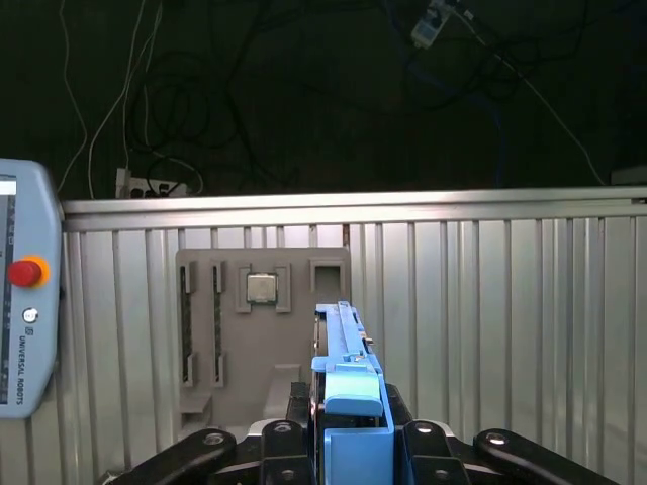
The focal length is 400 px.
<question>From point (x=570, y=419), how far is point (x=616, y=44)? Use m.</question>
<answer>1.372</answer>
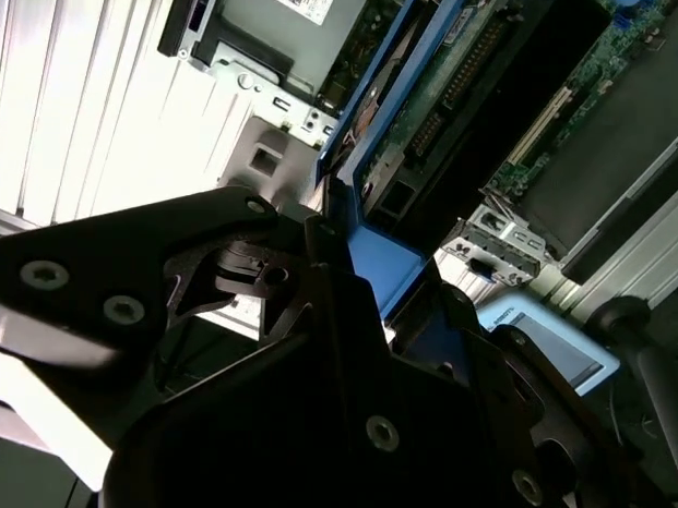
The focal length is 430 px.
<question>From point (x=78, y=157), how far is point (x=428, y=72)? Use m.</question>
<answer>0.470</answer>
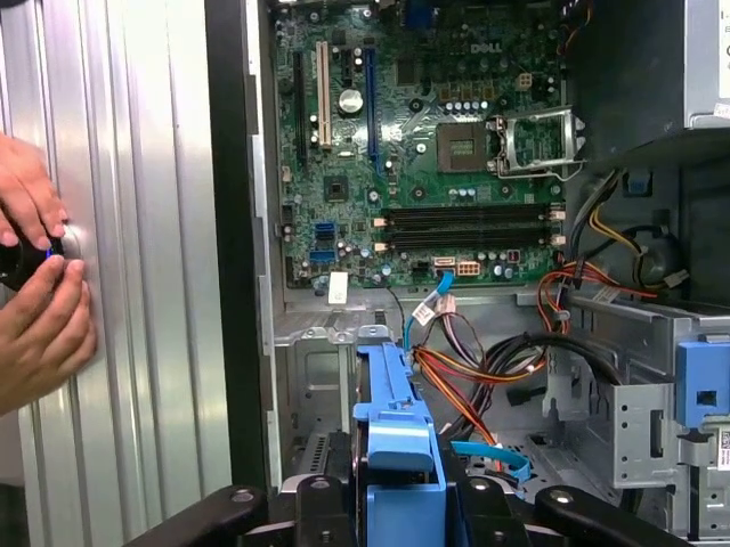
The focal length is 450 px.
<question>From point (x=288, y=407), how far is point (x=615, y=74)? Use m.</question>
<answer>0.368</answer>
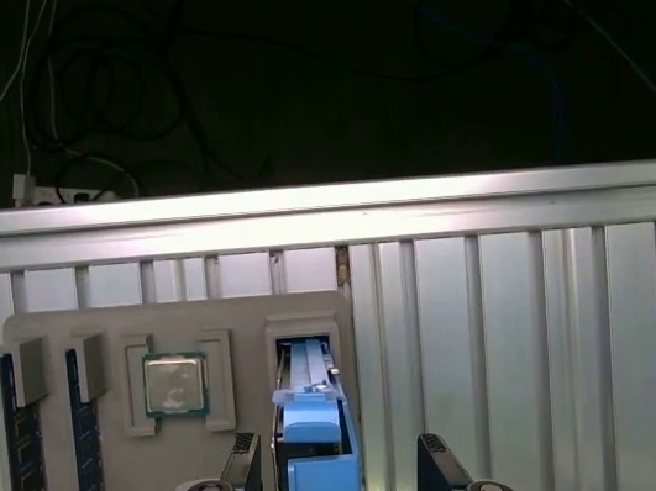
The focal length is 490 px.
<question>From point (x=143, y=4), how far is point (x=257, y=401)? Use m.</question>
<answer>1.112</answer>
